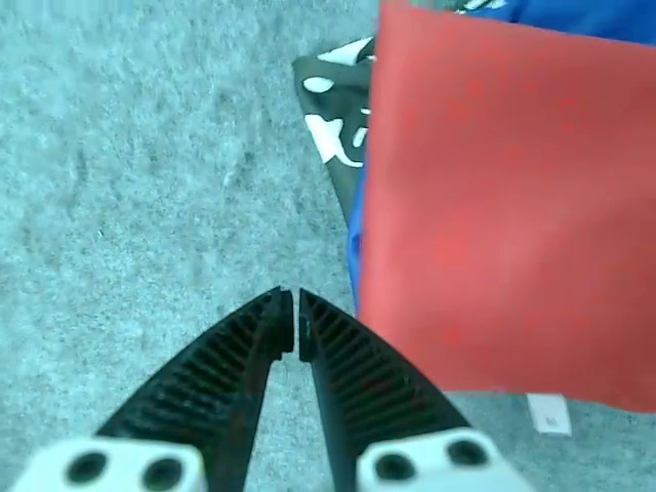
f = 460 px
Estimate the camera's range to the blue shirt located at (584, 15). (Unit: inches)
7.2 inches
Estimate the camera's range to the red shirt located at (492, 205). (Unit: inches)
7.1 inches
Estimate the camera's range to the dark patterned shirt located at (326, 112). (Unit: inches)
8.3 inches
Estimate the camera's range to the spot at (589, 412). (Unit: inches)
10.1 inches
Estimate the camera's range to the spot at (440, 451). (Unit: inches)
3.0 inches
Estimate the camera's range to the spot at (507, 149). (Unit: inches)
6.9 inches
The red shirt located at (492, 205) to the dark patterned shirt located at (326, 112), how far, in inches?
3.3 inches
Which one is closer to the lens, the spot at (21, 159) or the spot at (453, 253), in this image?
The spot at (453, 253)
